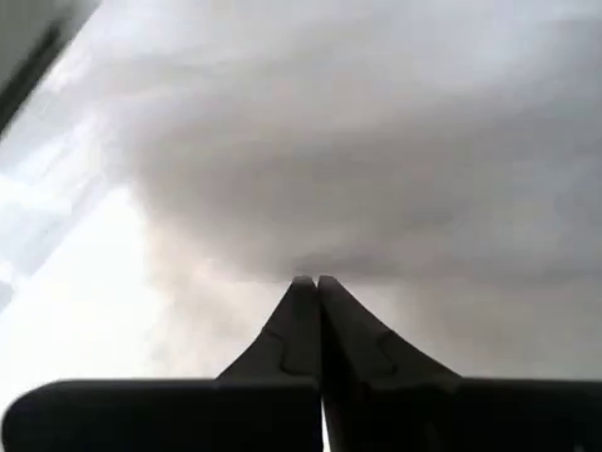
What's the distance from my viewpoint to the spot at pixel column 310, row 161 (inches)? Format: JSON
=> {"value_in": 9.7}
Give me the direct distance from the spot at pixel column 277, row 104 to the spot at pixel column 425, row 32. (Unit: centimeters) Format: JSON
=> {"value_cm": 9.6}
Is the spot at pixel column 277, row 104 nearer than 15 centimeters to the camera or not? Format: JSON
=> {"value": false}
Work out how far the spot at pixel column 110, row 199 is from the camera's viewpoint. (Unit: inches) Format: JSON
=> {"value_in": 9.4}
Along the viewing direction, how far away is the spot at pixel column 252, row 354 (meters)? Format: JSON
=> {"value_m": 0.064}
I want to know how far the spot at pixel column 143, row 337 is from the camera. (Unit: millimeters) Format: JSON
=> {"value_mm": 215}
